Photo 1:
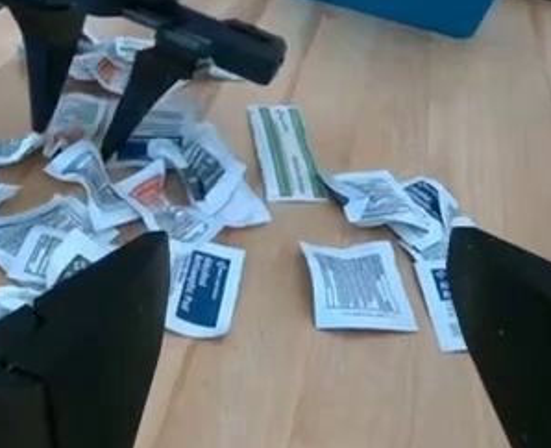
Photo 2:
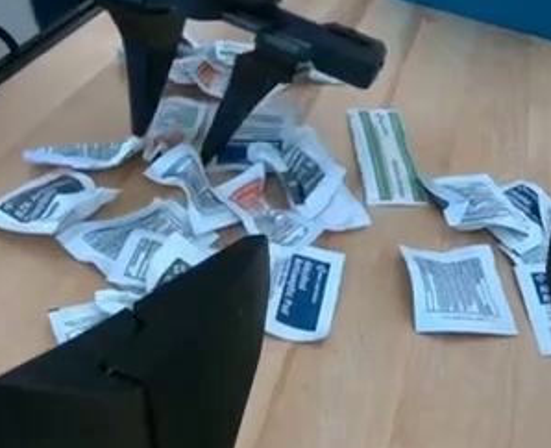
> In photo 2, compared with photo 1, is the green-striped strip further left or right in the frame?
right
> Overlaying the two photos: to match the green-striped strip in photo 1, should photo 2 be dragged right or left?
left
